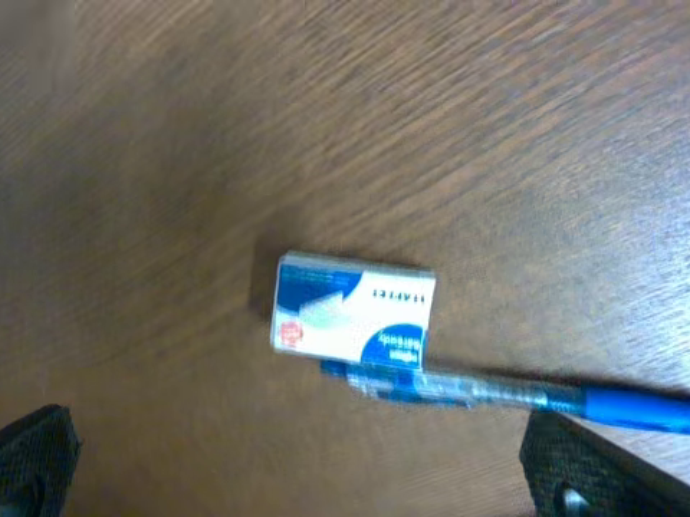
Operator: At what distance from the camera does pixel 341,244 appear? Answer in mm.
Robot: 166
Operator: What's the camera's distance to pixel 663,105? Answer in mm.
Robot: 146
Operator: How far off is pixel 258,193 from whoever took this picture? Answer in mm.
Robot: 165
